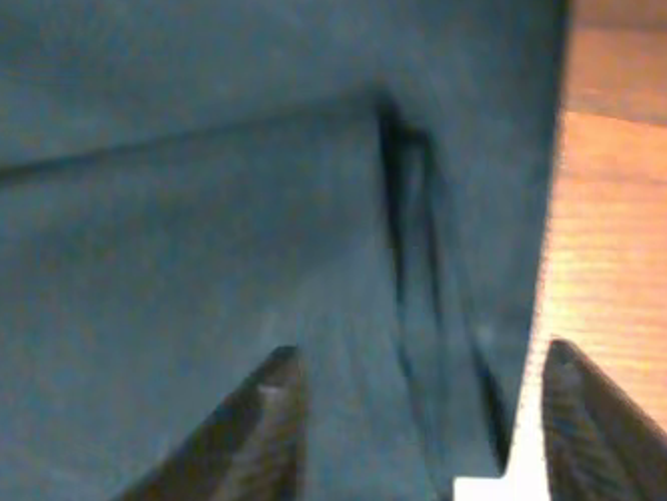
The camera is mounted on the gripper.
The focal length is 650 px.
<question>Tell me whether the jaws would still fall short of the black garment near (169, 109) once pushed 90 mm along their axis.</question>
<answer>Yes.</answer>
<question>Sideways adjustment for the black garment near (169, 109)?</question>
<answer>Left by 8.4 cm.</answer>
